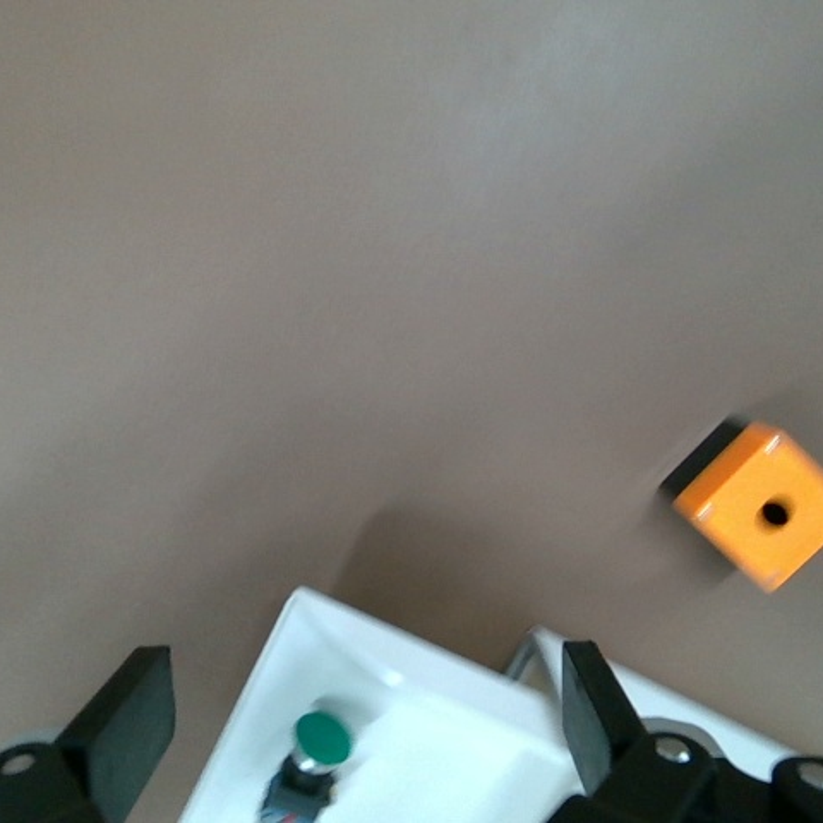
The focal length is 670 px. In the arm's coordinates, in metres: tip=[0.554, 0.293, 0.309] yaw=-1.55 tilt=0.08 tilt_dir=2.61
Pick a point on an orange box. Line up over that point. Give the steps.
Orange box: at (751, 489)
Spot straight below the gripper: (407, 419)
Offset right in the picture ≈ 0.217 m
Offset up in the picture ≈ -0.037 m
Picture right, in the arm's axes = (cos(yaw), sin(yaw)) = (cos(-1.55), sin(-1.55)) = (0.021, -1.000)
Picture up, in the arm's axes = (-sin(yaw), cos(yaw)) = (1.000, 0.021)
Move = offset right × picture right + offset up × picture up = 0.217 × (0.021, -1.000) + (-0.037) × (1.000, 0.021) = (-0.032, -0.218) m
Goal = tip + move = (0.554, 0.293) + (-0.032, -0.218) = (0.522, 0.075) m
Length of the move = √((-0.032)² + (-0.218)²) = 0.220 m
Lined up before the move (within 0.02 m)? 0.220 ≥ 0.02, so no
